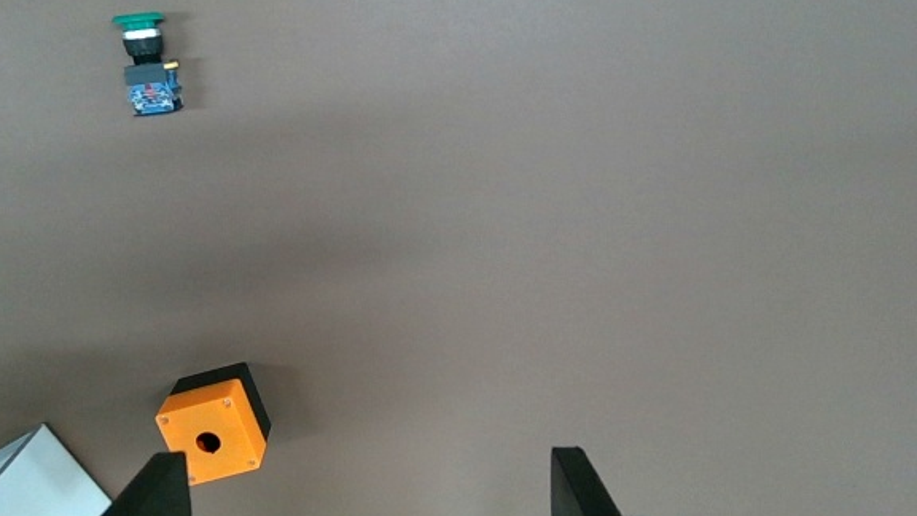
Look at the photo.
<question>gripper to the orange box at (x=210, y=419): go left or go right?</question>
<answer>Left</answer>
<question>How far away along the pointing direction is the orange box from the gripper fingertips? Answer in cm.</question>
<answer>36.7cm</answer>
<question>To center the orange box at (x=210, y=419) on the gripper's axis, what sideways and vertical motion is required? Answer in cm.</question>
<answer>Left 16.3cm and down 14.7cm</answer>
